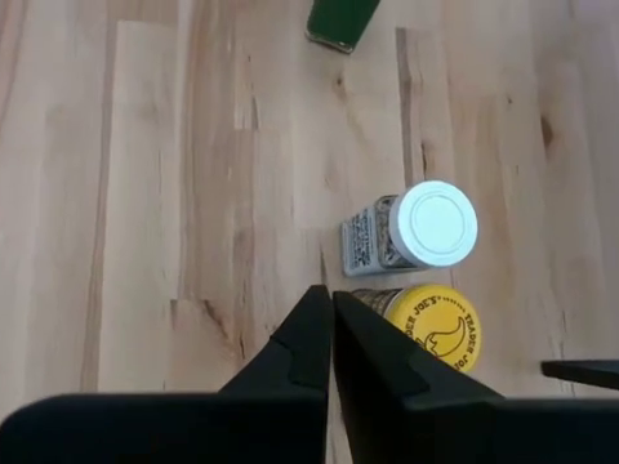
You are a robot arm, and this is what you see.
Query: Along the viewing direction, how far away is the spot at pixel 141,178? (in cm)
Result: About 29.2 cm
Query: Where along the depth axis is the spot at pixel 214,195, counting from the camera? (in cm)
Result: About 30.1 cm
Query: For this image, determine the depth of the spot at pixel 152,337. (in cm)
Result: About 27.6 cm
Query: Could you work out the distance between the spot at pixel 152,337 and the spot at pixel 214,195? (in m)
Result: About 0.107 m
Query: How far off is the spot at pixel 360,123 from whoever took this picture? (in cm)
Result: About 33.6 cm
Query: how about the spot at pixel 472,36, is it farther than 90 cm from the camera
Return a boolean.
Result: False
